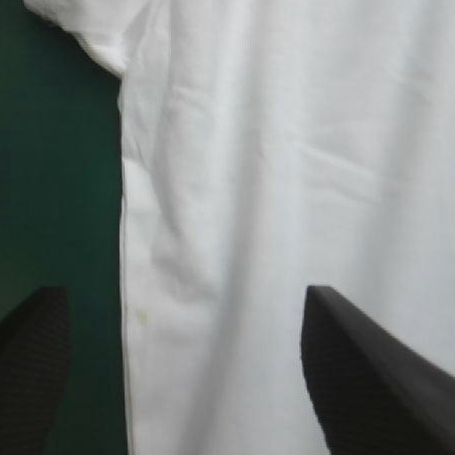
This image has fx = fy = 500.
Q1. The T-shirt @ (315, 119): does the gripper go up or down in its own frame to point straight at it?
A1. up

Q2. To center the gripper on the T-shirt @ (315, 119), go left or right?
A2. right

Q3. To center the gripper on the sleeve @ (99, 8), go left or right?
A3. left

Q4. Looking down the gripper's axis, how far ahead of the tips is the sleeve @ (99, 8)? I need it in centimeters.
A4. roughly 15.1 centimeters

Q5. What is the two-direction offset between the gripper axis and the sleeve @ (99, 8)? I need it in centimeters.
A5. 4.0 centimeters to the left, 6.9 centimeters up

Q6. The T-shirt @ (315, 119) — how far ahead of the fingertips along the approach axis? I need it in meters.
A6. roughly 0.117 meters

